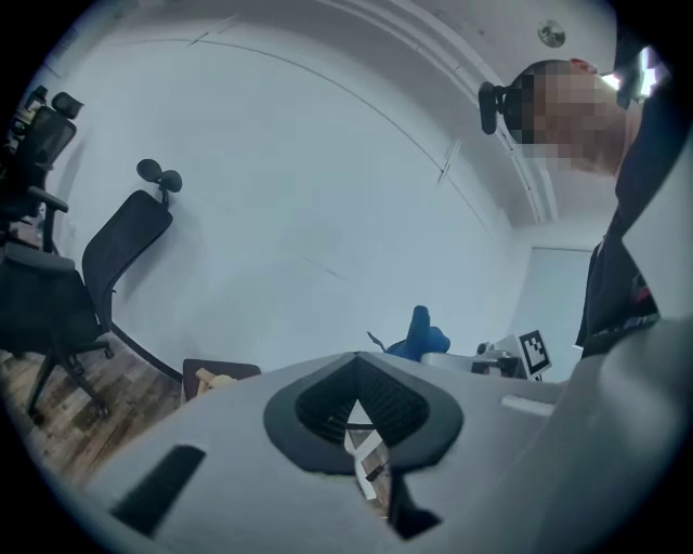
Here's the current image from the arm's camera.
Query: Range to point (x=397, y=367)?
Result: 8.4 centimetres
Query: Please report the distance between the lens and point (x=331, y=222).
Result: 82.8 centimetres
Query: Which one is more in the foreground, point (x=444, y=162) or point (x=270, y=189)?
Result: point (x=270, y=189)
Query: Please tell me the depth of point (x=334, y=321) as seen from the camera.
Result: 89.8 centimetres
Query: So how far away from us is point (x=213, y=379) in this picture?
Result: 31.4 centimetres
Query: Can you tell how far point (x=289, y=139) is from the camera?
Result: 70.2 centimetres
